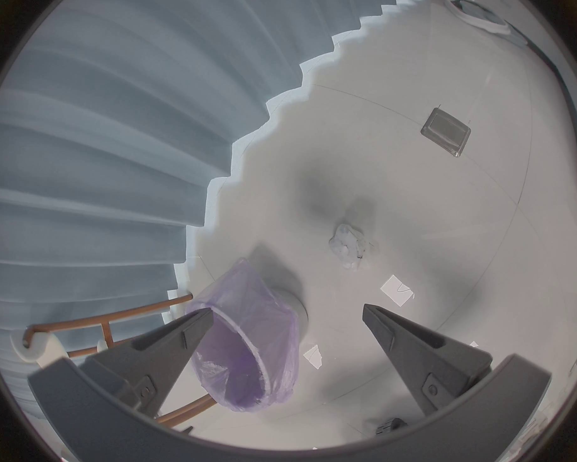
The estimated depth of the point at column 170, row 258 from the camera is 54.7 cm.
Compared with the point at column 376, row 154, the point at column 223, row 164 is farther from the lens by 13.3 cm.
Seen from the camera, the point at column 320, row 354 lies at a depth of 37.8 cm.
